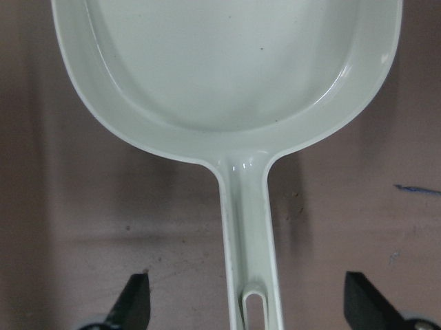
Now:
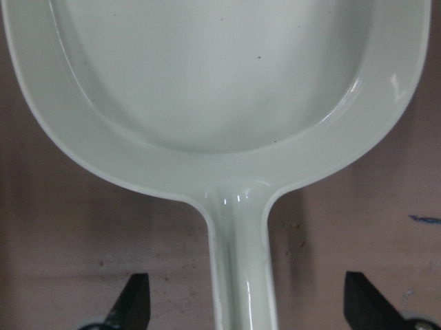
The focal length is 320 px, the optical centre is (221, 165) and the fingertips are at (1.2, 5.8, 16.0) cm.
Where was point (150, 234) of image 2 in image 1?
[170, 203]
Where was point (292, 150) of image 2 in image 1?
[290, 127]
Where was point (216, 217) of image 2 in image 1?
[226, 178]
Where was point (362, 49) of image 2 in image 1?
[350, 40]
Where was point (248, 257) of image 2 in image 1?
[252, 212]
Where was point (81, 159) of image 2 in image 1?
[116, 131]
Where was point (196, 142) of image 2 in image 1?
[208, 122]
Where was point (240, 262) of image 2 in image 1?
[245, 217]
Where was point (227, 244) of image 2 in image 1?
[235, 202]
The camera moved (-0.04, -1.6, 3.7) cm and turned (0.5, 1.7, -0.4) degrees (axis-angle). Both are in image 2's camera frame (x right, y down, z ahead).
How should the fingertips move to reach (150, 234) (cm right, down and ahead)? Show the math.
In image 1: (170, 203)
Lens distortion: small
Corrected for the turn = (170, 203) rotated by (-0.5, -1.7, 0.4) degrees = (160, 206)
Shift in y = 206 - 234 = -28 px
Pixels from centre = 206 - 165 = 41 px
Depth = (focal length * move down - pixels from centre * move ahead) / shift = (320 * (-1.6) - 41 * 3.7) / (-28) = (-512 - 151.7) / (-28) = -663.7 / (-28) = 23.7 cm
Right of the camera = (x - centre x) * depth / focal length = (150 - 221) * 23.7 / 320 = -5.3 cm
Down from the camera = (y - centre y) * depth / focal length = (234 - 165) * 23.7 / 320 = 5.1 cm
Offset = (right, down, depth) - fingertips = (-5.3, 5.1, 23.7) - (1.2, 5.8, 16.0) = (-6.5, -0.7, 7.7) cm
If I closed now, would that point be between the fingertips? no
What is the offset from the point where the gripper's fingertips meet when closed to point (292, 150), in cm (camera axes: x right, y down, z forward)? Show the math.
In image 1: (290, 127)
Lens distortion: small
Corrected for the turn = (290, 127) rotated by (-0.5, -1.7, 0.4) degrees = (280, 130)
Shift in y = 130 - 150 = -20 px
Pixels from centre = 130 - 165 = -35 px
Depth = (focal length * move down - pixels from centre * move ahead) / shift = (320 * (-1.6) - (-35) * 3.7) / (-20) = (-512 - (-129.5)) / (-20) = -382.5 / (-20) = 19.1 cm
Right of the camera = (x - centre x) * depth / focal length = (292 - 221) * 19.1 / 320 = 4.2 cm
Down from the camera = (y - centre y) * depth / focal length = (150 - 165) * 19.1 / 320 = -0.9 cm
Offset = (right, down, depth) - fingertips = (4.2, -0.9, 19.1) - (1.2, 5.8, 16.0) = (3.0, -6.7, 3.1) cm
If I closed now, would that point be between the fingertips? no
